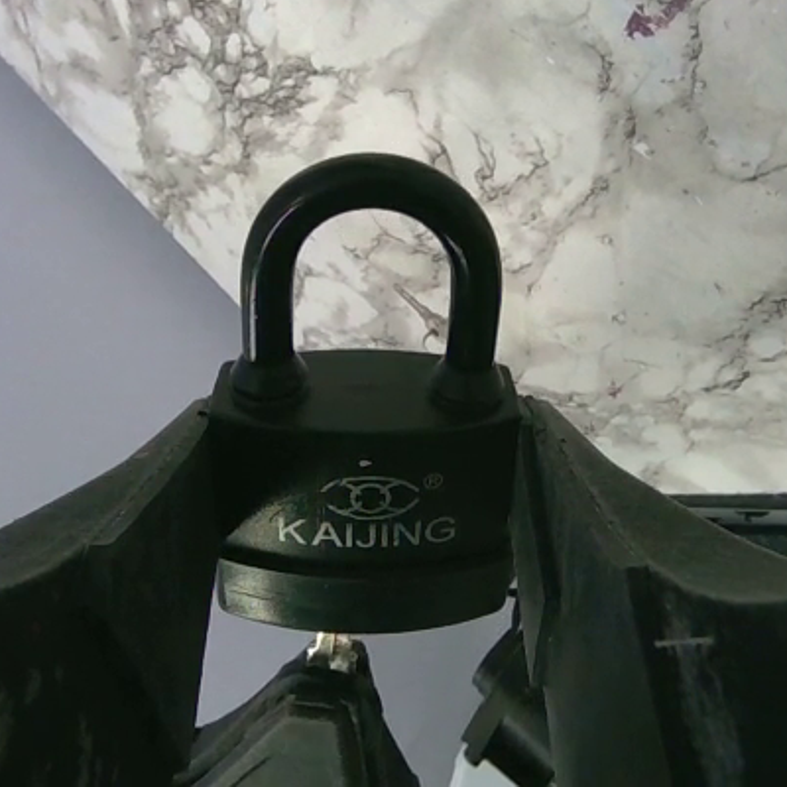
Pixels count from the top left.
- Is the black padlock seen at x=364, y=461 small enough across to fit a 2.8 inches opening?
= Yes
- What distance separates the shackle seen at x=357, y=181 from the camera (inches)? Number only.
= 4.7
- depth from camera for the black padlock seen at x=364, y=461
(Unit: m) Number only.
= 0.128
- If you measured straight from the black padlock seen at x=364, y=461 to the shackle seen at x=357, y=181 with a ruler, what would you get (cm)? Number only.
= 4.6
